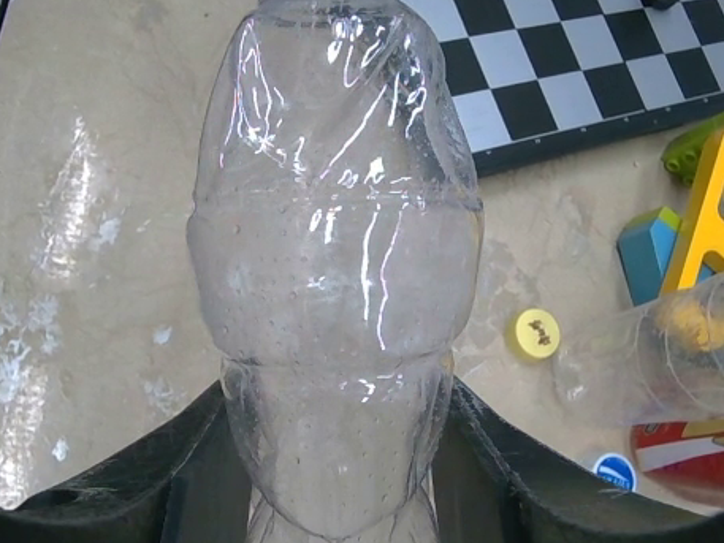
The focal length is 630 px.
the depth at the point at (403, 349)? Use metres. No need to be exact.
About 0.10m.

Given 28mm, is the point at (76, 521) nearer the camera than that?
No.

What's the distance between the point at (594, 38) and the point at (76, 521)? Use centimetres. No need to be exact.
About 44cm.

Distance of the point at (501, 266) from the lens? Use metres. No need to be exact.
About 0.37m.

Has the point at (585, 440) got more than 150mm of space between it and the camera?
Yes.

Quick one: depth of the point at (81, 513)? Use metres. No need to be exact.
About 0.06m.

